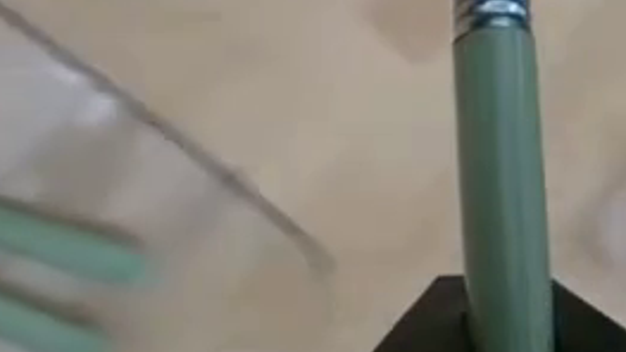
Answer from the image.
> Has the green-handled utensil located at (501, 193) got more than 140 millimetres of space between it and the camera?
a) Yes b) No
b
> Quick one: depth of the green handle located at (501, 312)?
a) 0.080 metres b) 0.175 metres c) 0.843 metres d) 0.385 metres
a
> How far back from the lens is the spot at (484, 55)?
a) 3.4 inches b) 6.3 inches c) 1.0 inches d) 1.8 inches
a
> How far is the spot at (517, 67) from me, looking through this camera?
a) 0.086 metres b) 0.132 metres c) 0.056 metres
a
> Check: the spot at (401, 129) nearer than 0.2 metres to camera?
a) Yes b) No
b
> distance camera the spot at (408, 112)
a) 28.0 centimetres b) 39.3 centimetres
b
